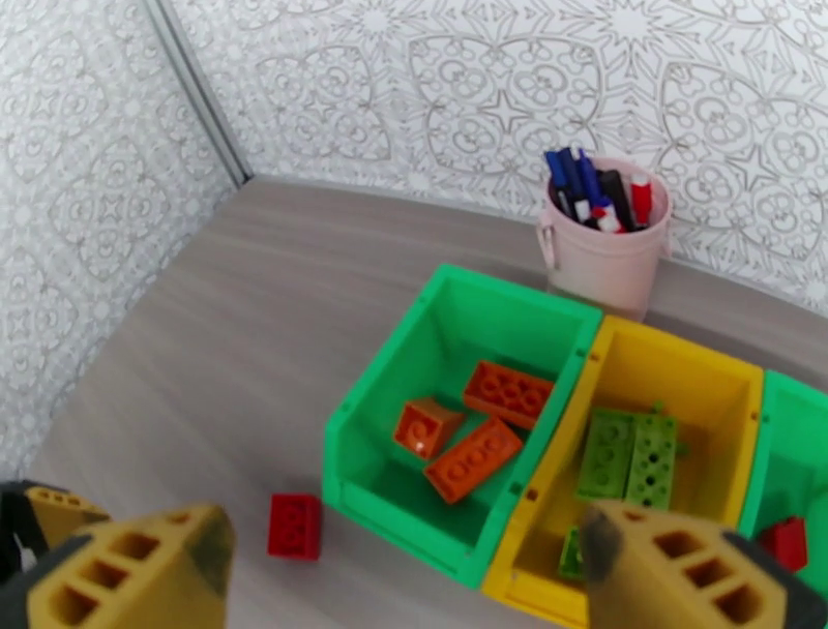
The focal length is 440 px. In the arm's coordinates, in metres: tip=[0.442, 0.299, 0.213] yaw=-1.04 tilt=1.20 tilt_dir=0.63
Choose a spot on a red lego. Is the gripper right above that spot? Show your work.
Red lego: pixel (294, 536)
Where the gripper would land: (484, 580)
Error right in the image ≈ -0.133 m
Error up in the image ≈ 0.036 m
Image right, in the arm's axes = (cos(yaw), sin(yaw)) = (cos(-1.04), sin(-1.04)) = (0.506, -0.862)
Image up, in the arm's axes = (-sin(yaw), cos(yaw)) = (0.862, 0.506)
Move = error right × image right + error up × image up = -0.133 × (0.506, -0.862) + 0.036 × (0.862, 0.506) = (-0.036, 0.133) m
New position = tip + move = (0.442, 0.299) + (-0.036, 0.133) = (0.406, 0.432) m
Length of the move = √((-0.036)² + 0.133²) = 0.138 m
Lined up (within 0.02 m)? 0.138 ≥ 0.02, so no
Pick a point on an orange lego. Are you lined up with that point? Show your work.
Orange lego: pixel (455, 475)
Where the gripper would land: (484, 580)
Error right in the image ≈ -0.018 m
Error up in the image ≈ 0.079 m
Image right, in the arm's axes = (cos(yaw), sin(yaw)) = (cos(-1.04), sin(-1.04)) = (0.506, -0.862)
Image up, in the arm's axes = (-sin(yaw), cos(yaw)) = (0.862, 0.506)
Move = error right × image right + error up × image up = -0.018 × (0.506, -0.862) + 0.079 × (0.862, 0.506) = (0.059, 0.055) m
New position = tip + move = (0.442, 0.299) + (0.059, 0.055) = (0.501, 0.354) m
Length of the move = √(0.059² + 0.055²) = 0.081 m
Lined up (within 0.02 m)? 0.081 ≥ 0.02, so no
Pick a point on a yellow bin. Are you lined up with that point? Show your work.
Yellow bin: pixel (640, 365)
Where the gripper would land: (484, 580)
Error right in the image ≈ 0.115 m
Error up in the image ≈ 0.117 m
Image right, in the arm's axes = (cos(yaw), sin(yaw)) = (cos(-1.04), sin(-1.04)) = (0.506, -0.862)
Image up, in the arm's axes = (-sin(yaw), cos(yaw)) = (0.862, 0.506)
Move = error right × image right + error up × image up = 0.115 × (0.506, -0.862) + 0.117 × (0.862, 0.506) = (0.159, -0.040) m
New position = tip + move = (0.442, 0.299) + (0.159, -0.040) = (0.601, 0.259) m
Length of the move = √(0.159² + (-0.040)²) = 0.164 m
Lined up (within 0.02 m)? 0.164 ≥ 0.02, so no
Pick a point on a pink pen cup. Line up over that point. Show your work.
Pink pen cup: pixel (604, 269)
Where the gripper would land: (484, 580)
Error right in the image ≈ 0.102 m
Error up in the image ≈ 0.174 m
Image right, in the arm's axes = (cos(yaw), sin(yaw)) = (cos(-1.04), sin(-1.04)) = (0.506, -0.862)
Image up, in the arm's axes = (-sin(yaw), cos(yaw)) = (0.862, 0.506)
Move = error right × image right + error up × image up = 0.102 × (0.506, -0.862) + 0.174 × (0.862, 0.506) = (0.202, 0.000) m
New position = tip + move = (0.442, 0.299) + (0.202, 0.000) = (0.644, 0.299) m
Length of the move = √(0.202² + 0.000²) = 0.202 m
Lined up before the move (within 0.02 m)? 0.202 ≥ 0.02, so no
